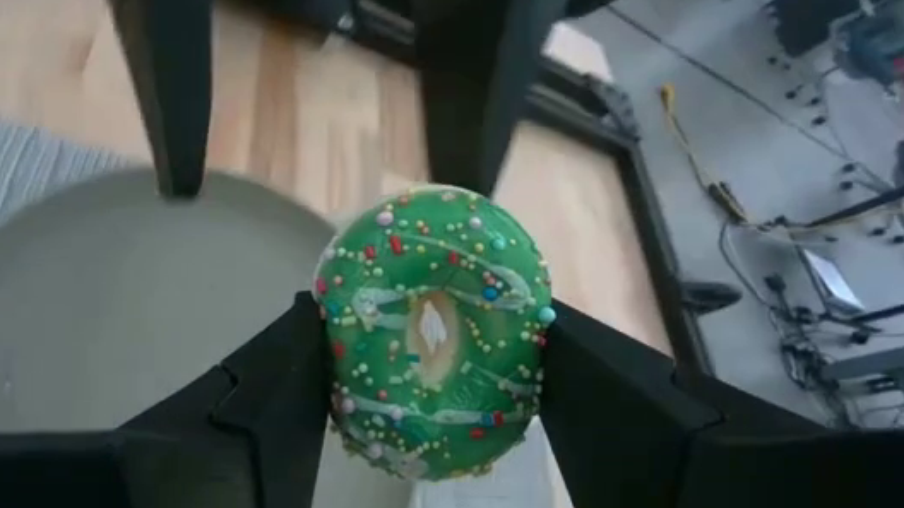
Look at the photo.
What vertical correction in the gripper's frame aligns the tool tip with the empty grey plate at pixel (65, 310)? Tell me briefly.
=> You'd move 5.3cm down.
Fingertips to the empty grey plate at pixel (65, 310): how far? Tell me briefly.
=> I'd put it at 16.9cm.
